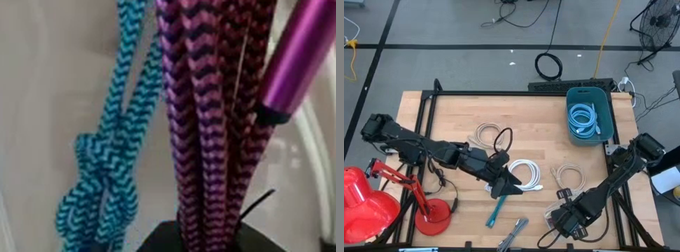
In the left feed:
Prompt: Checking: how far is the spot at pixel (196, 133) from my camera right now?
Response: approx. 0.076 meters

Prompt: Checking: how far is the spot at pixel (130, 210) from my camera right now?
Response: approx. 0.145 meters

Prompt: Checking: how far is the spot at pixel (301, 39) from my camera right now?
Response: approx. 0.073 meters

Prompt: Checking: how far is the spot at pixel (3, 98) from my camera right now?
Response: approx. 0.152 meters

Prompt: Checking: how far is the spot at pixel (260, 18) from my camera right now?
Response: approx. 0.074 meters

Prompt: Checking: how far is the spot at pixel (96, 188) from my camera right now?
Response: approx. 0.144 meters

